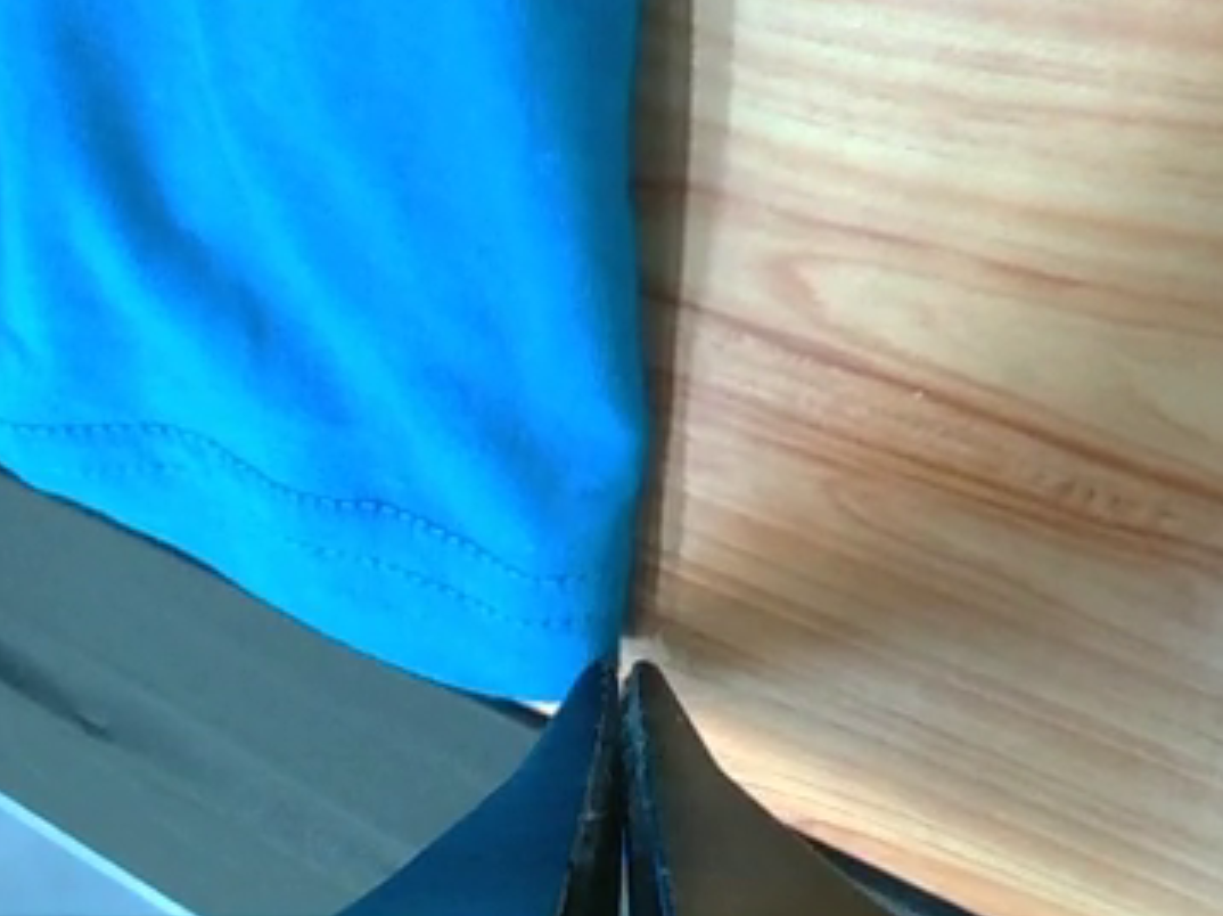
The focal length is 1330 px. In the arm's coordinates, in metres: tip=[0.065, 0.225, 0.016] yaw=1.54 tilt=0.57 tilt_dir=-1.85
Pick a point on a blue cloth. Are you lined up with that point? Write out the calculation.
Blue cloth: at (175, 46)
Spot straight below the gripper: (645, 672)
Error right in the image: about -0.047 m
Error up in the image: about 0.067 m
Image right, in the arm's axes = (cos(yaw), sin(yaw)) = (cos(1.54), sin(1.54)) = (0.031, 1.000)
Image up, in the arm's axes = (-sin(yaw), cos(yaw)) = (-1.000, 0.031)
Move = error right * image right + error up * image up = -0.047 * (0.031, 1.000) + 0.067 * (-1.000, 0.031) = (-0.068, -0.045) m
Goal = tip + move = (0.065, 0.225) + (-0.068, -0.045) = (-0.003, 0.180) m
Distance to move = sqrt((-0.068)^2 + (-0.045)^2) = 0.082 m
Lined up (within 0.02 m)? 0.082 >= 0.02, so no
